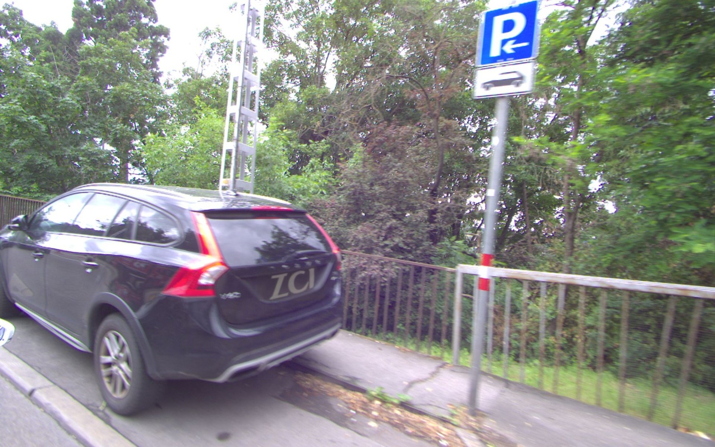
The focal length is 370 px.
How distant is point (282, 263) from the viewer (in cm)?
257

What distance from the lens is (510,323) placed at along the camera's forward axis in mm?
7757

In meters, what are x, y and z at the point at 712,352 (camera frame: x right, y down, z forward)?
(5.36, 1.74, 5.57)

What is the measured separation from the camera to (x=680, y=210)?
4.38 m

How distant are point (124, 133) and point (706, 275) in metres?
17.7

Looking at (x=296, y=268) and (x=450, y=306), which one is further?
(x=450, y=306)

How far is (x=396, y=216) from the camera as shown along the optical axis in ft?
26.6

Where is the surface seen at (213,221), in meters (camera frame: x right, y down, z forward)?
(-1.00, -0.08, 2.53)

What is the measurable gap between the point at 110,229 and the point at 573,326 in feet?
23.4

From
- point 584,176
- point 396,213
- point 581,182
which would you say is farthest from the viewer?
point 396,213

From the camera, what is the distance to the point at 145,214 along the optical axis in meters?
2.68

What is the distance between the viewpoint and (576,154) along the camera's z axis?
175 inches

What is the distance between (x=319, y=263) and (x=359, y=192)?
463 cm

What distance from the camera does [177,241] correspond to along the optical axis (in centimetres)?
239

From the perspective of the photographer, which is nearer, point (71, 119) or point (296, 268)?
point (296, 268)

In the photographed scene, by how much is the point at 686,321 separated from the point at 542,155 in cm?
415

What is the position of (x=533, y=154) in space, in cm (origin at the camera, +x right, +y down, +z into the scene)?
(228, -100, 481)

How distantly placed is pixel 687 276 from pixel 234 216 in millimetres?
7277

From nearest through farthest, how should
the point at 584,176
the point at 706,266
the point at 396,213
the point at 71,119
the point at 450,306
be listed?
1. the point at 706,266
2. the point at 584,176
3. the point at 450,306
4. the point at 396,213
5. the point at 71,119

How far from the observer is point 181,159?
10.1 metres

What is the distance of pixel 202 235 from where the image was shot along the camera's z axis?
2.40 meters

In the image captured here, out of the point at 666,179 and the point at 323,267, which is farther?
the point at 666,179

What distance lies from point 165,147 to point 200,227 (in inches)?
369
